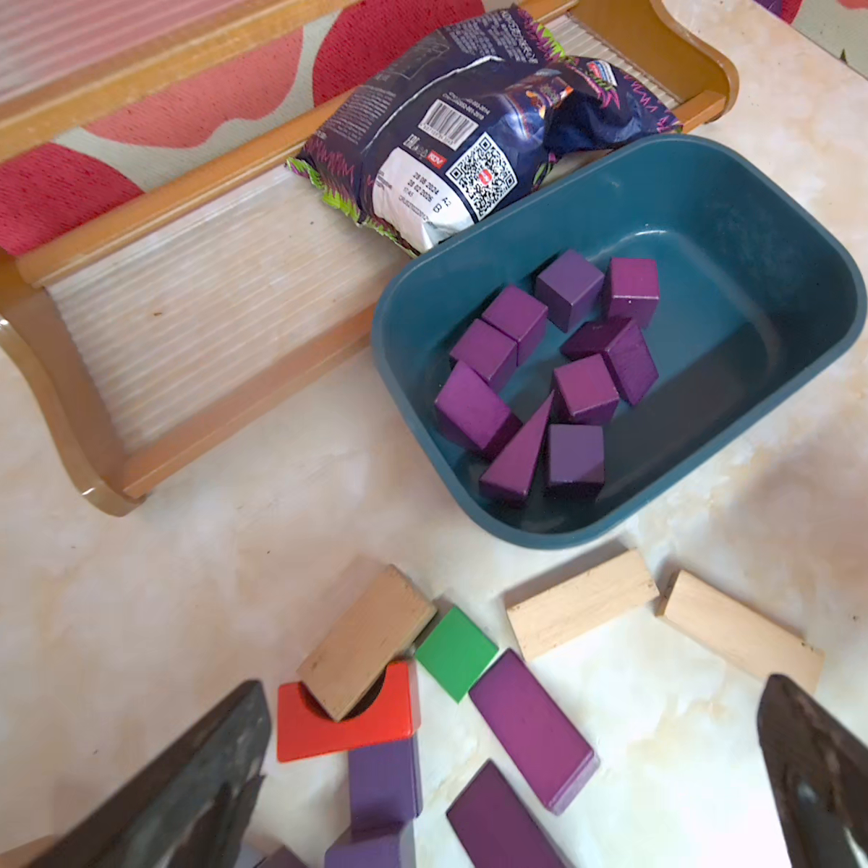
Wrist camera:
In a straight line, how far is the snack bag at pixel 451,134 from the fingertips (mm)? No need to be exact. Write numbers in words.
two hundred seventy-three millimetres

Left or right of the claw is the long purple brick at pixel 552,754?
right

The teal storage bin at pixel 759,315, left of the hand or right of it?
right

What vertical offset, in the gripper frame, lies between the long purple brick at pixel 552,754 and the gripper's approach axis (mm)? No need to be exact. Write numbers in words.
down: one hundred thirty-one millimetres

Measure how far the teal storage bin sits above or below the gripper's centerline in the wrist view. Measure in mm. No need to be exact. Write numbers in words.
up: five millimetres

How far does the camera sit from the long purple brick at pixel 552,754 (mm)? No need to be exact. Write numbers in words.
two hundred fifteen millimetres

